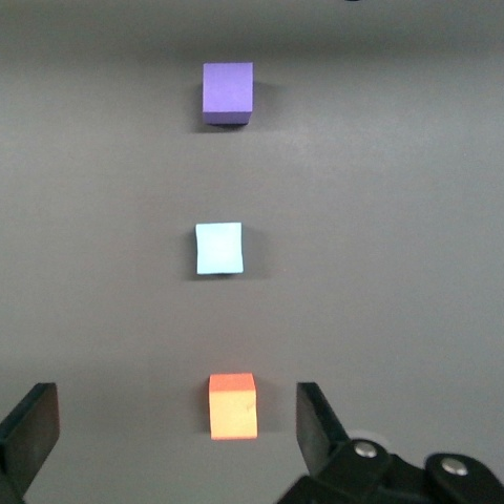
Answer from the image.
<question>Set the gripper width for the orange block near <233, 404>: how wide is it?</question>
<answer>2.4 inches.</answer>
